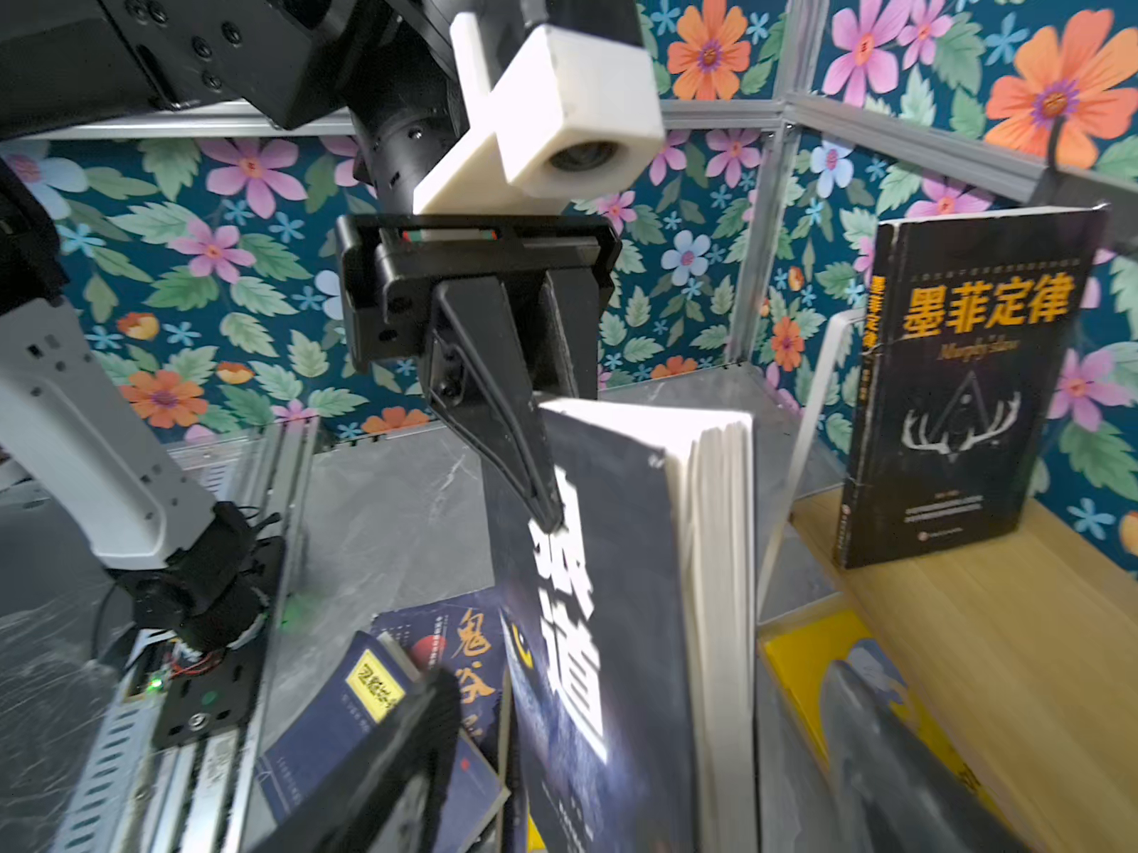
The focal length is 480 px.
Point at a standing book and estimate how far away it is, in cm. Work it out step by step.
Position in the image: (961, 384)
Edge pixels: (944, 551), (994, 212)
Span in pixels = sqrt((994 - 944)^2 + (551 - 212)^2) = 343 px
True span ≈ 21.2 cm
Depth = focal length * true span / span in pixels = 480 * 21.2 / 343 = 29.7 cm
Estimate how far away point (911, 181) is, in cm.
56.0
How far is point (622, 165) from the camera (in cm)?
12.5
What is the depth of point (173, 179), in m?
0.54
